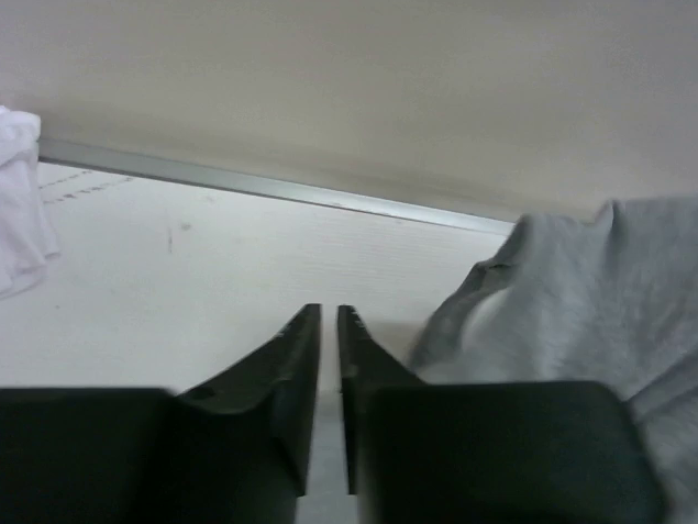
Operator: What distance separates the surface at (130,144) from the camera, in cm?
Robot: 40.8 cm.
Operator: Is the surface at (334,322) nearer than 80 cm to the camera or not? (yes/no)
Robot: Yes.
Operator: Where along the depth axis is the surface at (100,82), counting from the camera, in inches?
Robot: 13.6 in.
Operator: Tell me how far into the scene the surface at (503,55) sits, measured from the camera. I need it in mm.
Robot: 316 mm.
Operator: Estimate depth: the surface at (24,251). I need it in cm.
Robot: 32.9 cm.
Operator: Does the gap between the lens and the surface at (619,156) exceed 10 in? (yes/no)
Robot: Yes.
